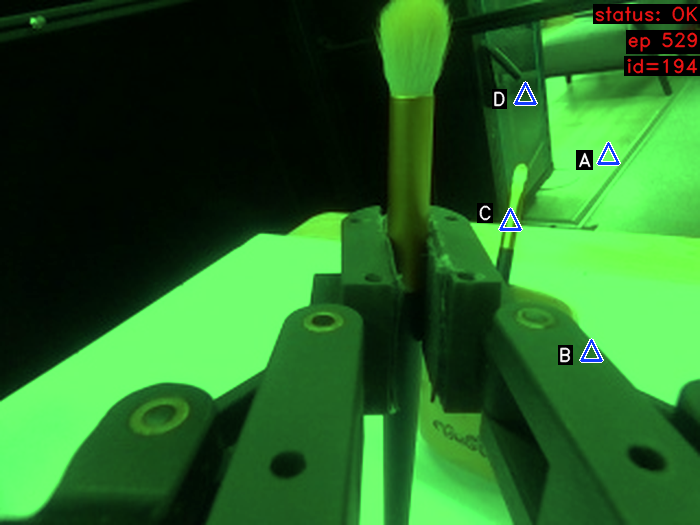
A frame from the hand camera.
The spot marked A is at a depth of 219 cm.
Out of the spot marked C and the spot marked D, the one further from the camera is the spot marked D.
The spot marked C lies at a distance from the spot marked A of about 232 cm.
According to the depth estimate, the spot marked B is 7 cm from the camera.
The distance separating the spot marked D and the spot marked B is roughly 194 cm.
